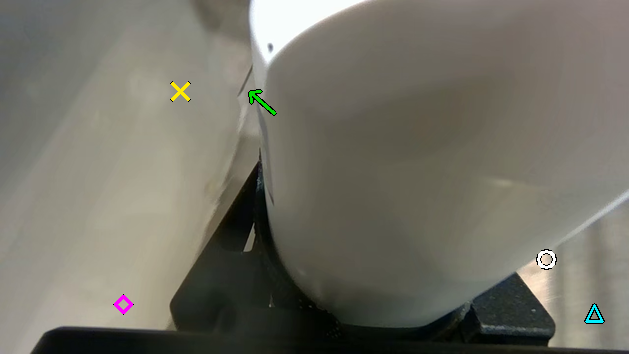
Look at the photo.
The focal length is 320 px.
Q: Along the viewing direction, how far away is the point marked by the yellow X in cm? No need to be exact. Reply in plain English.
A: The camera is separated from the point marked by the yellow X by 40cm.
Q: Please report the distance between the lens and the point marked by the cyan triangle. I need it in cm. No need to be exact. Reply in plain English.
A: The point marked by the cyan triangle has a depth from the camera of 32cm.
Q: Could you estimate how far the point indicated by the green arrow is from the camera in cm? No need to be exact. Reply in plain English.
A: From the look of it, the point indicated by the green arrow is 43cm from the camera.
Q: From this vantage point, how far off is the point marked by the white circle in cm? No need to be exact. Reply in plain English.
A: From where the picture was taken, the point marked by the white circle is about 32cm away.
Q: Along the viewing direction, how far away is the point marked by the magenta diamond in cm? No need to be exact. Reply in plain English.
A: The image puts the point marked by the magenta diamond at a depth of 28cm.
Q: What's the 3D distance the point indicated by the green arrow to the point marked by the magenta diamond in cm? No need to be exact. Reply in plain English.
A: The actual distance between the point indicated by the green arrow and the point marked by the magenta diamond is close to 29cm.
